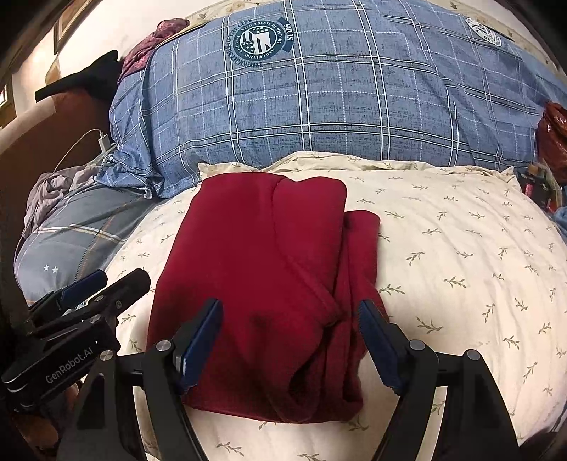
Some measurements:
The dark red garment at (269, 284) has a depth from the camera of 16.1 cm.
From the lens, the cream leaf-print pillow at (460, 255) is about 18.7 cm away.
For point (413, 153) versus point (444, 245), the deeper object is point (413, 153).
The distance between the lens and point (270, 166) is 44.4 cm.
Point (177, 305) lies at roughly 16.9 cm from the camera.
